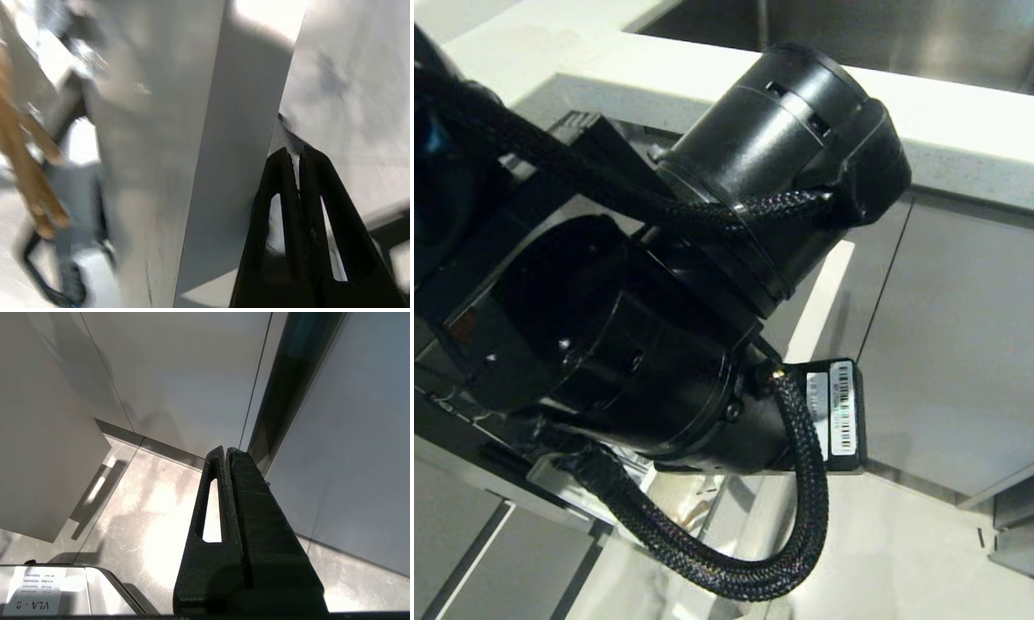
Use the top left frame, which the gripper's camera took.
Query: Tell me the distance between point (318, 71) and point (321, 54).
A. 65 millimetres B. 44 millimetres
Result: B
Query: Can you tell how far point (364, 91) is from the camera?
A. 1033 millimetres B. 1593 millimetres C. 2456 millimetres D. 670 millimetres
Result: A
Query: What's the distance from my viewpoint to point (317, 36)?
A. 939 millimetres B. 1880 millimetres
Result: A
